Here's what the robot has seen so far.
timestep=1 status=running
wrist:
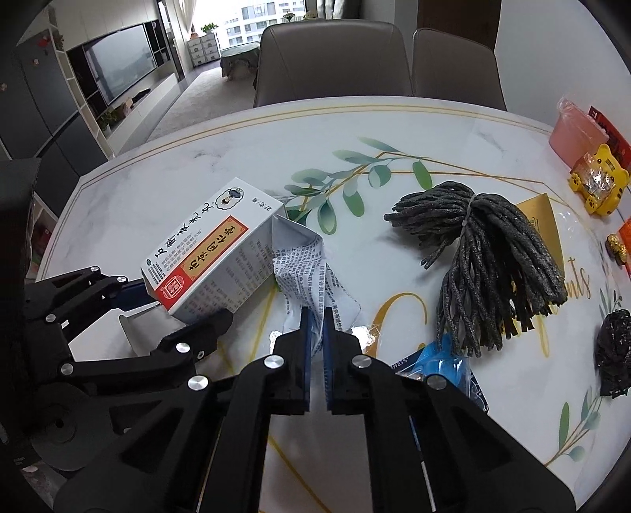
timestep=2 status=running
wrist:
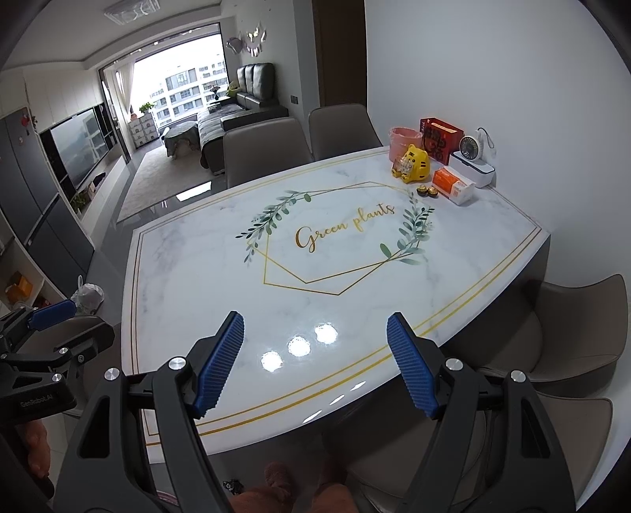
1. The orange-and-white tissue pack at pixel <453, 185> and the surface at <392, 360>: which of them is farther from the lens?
the orange-and-white tissue pack at pixel <453, 185>
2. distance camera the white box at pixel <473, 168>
28.2 inches
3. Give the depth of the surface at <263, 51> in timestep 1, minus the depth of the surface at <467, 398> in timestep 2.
15.1 inches
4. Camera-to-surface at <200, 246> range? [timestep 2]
24.5 inches
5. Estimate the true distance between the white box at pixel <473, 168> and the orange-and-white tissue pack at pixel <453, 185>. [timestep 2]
7.5 inches
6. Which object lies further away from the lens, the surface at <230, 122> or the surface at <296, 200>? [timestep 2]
the surface at <230, 122>
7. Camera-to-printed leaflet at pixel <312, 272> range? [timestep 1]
4.8 inches
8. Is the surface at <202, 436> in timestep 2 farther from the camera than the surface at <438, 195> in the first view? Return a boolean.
true
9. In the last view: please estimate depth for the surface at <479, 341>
24.7 inches
